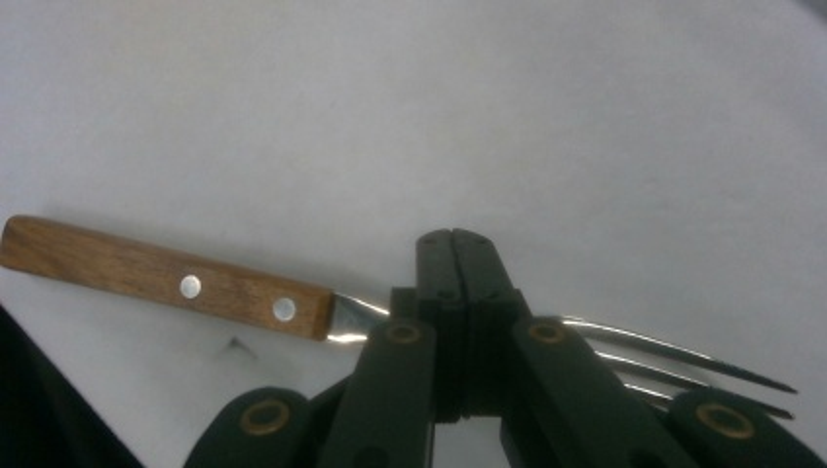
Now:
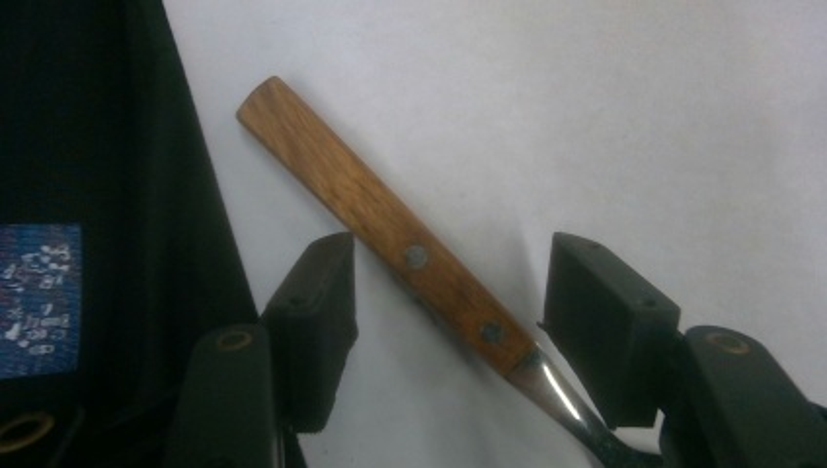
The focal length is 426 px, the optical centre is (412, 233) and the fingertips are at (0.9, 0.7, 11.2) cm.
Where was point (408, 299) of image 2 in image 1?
[227, 344]
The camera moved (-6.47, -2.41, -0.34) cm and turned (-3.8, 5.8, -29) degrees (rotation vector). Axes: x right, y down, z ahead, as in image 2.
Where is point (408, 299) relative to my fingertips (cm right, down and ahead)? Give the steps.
Match in image 1: (227, 344)
Lens distortion: small
Corrected for the turn = (227, 344) rotated by (3.8, -5.8, 29) degrees = (151, 202)
Disparity in x = 151 - 408 = -257 px
Pixels from centre = 151 - 412 = -261 px
Depth = (focal length · move right - pixels from centre · move ahead) / disparity = (426 · (-6.47) - (-261) · (-0.34)) / (-257) = (-2756.22 - 88.74) / (-257) = -2844.96 / (-257) = 11.1 cm
Right of the camera = (x - centre x) · depth / focal length = (408 - 412) · 11.1 / 426 = -0.1 cm
Down from the camera = (y - centre y) · depth / focal length = (299 - 233) · 11.1 / 426 = 1.7 cm
From the fingertips = (right, down, depth) - fingertips = (-0.1, 1.7, 11.1) - (0.9, 0.7, 11.2) = (-1.0, 1.0, -0.1) cm
Would closing now pinch that exact spot? yes
